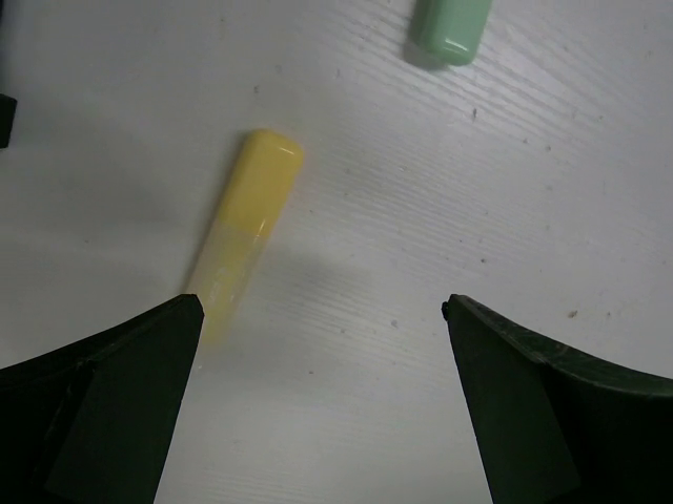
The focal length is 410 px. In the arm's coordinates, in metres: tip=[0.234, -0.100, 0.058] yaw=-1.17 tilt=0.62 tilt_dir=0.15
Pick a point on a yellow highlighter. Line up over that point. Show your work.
Yellow highlighter: at (269, 162)
Spot straight below the gripper: (308, 262)
Error right in the picture ≈ -0.016 m
Error up in the picture ≈ 0.048 m
Picture right, in the arm's axes = (cos(yaw), sin(yaw)) = (cos(-1.17), sin(-1.17)) = (0.390, -0.921)
Picture up, in the arm's axes = (-sin(yaw), cos(yaw)) = (0.921, 0.390)
Move = error right * picture right + error up * picture up = -0.016 * (0.390, -0.921) + 0.048 * (0.921, 0.390) = (0.038, 0.033) m
New position = tip + move = (0.234, -0.100) + (0.038, 0.033) = (0.272, -0.067) m
Length of the move = sqrt(0.038^2 + 0.033^2) = 0.050 m
Lined up already (within 0.02 m)? 0.050 >= 0.02, so no
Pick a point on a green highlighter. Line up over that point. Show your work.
Green highlighter: at (447, 28)
Spot straight below the gripper: (308, 262)
Error right in the picture ≈ 0.054 m
Error up in the picture ≈ 0.098 m
Picture right, in the arm's axes = (cos(yaw), sin(yaw)) = (cos(-1.17), sin(-1.17)) = (0.390, -0.921)
Picture up, in the arm's axes = (-sin(yaw), cos(yaw)) = (0.921, 0.390)
Move = error right * picture right + error up * picture up = 0.054 * (0.390, -0.921) + 0.098 * (0.921, 0.390) = (0.111, -0.012) m
New position = tip + move = (0.234, -0.100) + (0.111, -0.012) = (0.345, -0.112) m
Length of the move = sqrt(0.111^2 + (-0.012)^2) = 0.112 m
Lined up already (within 0.02 m)? 0.112 >= 0.02, so no
